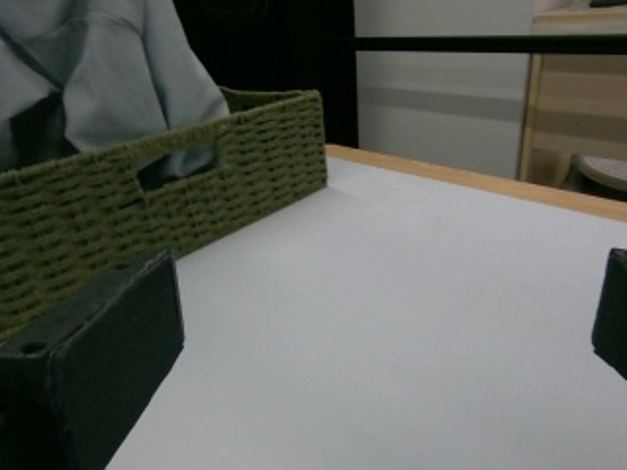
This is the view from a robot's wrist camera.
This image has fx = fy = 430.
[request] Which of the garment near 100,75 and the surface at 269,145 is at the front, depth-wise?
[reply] the garment near 100,75
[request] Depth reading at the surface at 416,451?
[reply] approximately 0.217 m
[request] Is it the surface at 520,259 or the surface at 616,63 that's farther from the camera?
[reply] the surface at 616,63
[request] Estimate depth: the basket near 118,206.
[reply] approximately 0.376 m
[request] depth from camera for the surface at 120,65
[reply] approximately 0.367 m
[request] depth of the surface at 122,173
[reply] approximately 0.370 m
